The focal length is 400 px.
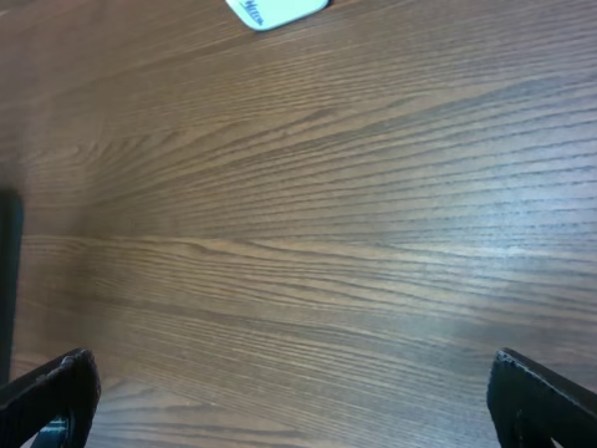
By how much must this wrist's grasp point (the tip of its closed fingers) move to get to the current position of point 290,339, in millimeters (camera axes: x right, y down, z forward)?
(-5, 68, 264)

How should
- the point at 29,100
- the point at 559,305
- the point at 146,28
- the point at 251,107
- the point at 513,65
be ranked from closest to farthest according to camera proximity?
the point at 559,305, the point at 513,65, the point at 251,107, the point at 146,28, the point at 29,100

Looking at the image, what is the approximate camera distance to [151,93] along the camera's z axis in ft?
1.56

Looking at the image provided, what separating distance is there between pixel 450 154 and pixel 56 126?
1.756 feet

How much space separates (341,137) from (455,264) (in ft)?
0.47

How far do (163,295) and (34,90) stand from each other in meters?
0.42

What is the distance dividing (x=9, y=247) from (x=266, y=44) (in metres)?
0.47

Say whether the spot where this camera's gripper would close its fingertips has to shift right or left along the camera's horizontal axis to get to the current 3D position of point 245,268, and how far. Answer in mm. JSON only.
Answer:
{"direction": "left", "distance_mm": 49}

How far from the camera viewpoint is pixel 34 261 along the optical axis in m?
0.56

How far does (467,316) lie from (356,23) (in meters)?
0.26

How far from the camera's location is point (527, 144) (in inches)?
11.19

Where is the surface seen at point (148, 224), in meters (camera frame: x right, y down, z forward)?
(-0.171, 0.001, 0.457)

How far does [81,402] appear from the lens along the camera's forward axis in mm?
88

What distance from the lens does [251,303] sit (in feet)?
1.25

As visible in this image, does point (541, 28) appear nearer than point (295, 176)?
Yes

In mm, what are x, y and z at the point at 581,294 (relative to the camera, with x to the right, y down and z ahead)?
(183, 45, 262)

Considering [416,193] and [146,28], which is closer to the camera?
[416,193]

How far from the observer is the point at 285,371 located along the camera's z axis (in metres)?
0.36

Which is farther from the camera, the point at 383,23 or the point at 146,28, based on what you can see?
the point at 146,28

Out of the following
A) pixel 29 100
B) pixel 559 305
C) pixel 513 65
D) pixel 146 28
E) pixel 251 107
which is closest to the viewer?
pixel 559 305

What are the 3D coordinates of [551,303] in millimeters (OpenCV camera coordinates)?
(168, 53, 269)

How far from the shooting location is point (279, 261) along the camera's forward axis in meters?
0.37

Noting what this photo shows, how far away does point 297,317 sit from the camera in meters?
0.36

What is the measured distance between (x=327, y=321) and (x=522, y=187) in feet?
0.60

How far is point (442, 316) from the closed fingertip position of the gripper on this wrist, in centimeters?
23.6

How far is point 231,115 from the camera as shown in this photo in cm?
41.3

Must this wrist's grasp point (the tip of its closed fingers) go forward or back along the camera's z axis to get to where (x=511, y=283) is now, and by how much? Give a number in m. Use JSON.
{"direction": "forward", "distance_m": 0.187}
